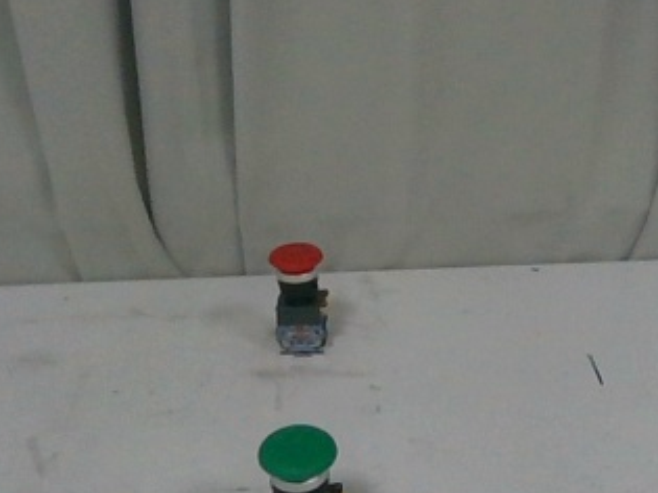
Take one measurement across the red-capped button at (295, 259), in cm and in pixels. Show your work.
Actual span: about 3.8 cm
Edges: (268, 259), (322, 259)
Apparent span = 322 - 268 = 54 px
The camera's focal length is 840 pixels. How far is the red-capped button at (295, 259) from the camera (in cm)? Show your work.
Depth = focal length * actual span / apparent span = 840 * 3.8 / 54 = 59.1 cm
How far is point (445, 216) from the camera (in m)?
0.687
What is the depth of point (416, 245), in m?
0.705
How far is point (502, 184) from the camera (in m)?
0.670
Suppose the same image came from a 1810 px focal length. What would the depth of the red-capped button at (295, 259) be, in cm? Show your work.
Depth = focal length * actual span / apparent span = 1810 * 3.8 / 54 = 127.4 cm
